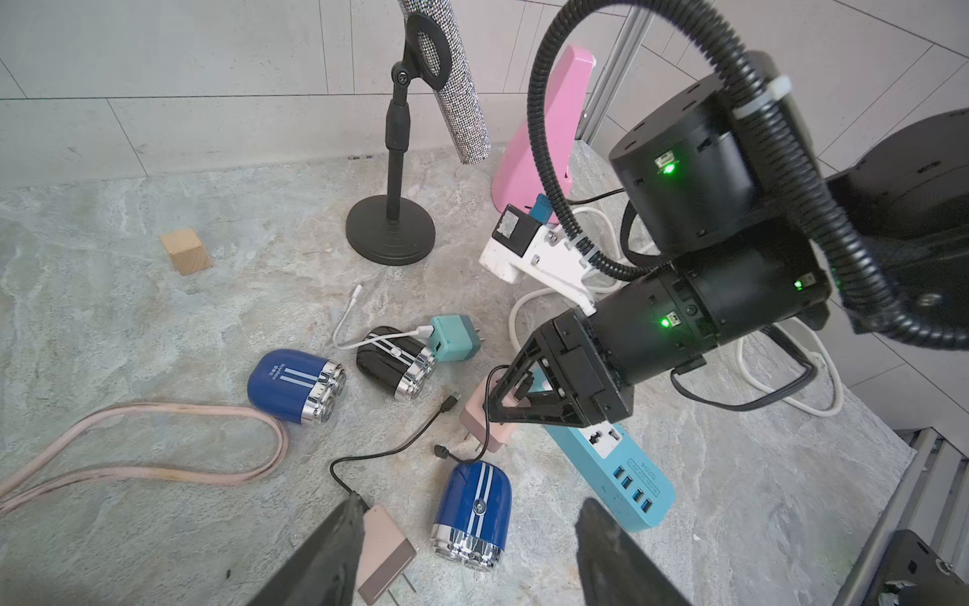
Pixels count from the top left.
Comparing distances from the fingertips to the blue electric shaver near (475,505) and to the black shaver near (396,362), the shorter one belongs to the blue electric shaver.
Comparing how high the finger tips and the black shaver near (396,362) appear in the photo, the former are lower.
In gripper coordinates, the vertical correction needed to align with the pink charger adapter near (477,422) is 13.3cm down.
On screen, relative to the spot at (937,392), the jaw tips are lower.
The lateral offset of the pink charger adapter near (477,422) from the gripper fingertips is 0.6cm to the right.
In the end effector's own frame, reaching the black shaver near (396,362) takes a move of 7.0cm to the left, 9.1cm down and 20.4cm forward.
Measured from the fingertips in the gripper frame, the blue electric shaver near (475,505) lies 0.4cm to the right, 15.3cm down and 11.2cm forward.
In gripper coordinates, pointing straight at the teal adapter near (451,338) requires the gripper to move down.
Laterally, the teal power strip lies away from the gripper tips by 13.0cm to the right.
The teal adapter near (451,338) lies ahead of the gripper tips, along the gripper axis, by 23.5cm.
